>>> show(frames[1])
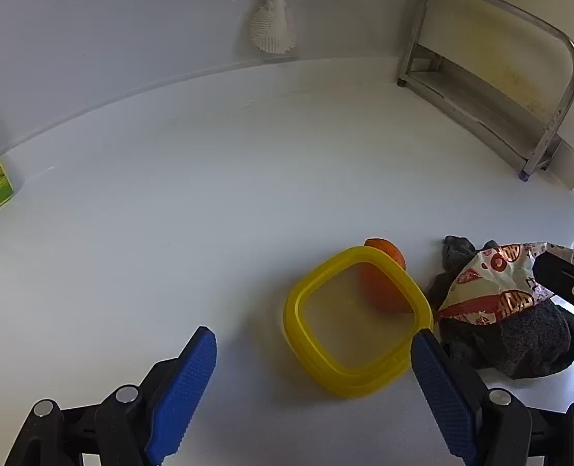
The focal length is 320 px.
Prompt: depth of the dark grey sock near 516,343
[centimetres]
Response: 13.1 centimeters

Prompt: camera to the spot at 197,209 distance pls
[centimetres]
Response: 21.5 centimeters

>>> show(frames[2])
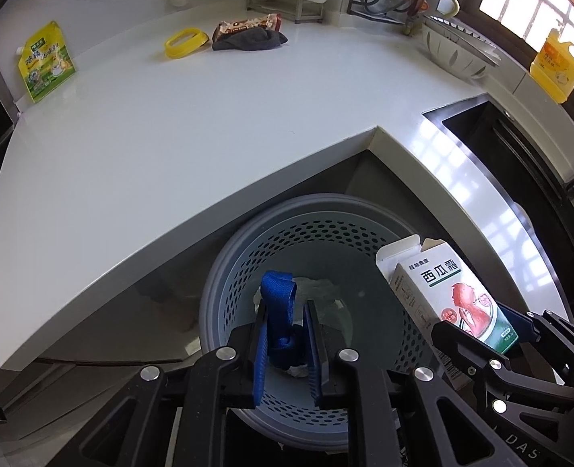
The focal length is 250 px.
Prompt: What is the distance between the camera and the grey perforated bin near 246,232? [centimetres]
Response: 23.8 centimeters

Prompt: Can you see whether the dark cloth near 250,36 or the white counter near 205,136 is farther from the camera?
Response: the dark cloth

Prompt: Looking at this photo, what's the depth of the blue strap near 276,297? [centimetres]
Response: 10.9 centimeters

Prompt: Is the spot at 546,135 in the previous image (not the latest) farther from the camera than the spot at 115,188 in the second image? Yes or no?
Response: yes

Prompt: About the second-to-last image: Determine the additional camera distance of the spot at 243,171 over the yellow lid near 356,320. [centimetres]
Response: 7.6 centimeters

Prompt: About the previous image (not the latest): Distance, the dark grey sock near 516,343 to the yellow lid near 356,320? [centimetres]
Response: 9.4 centimeters

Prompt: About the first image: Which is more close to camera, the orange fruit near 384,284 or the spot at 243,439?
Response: the spot at 243,439

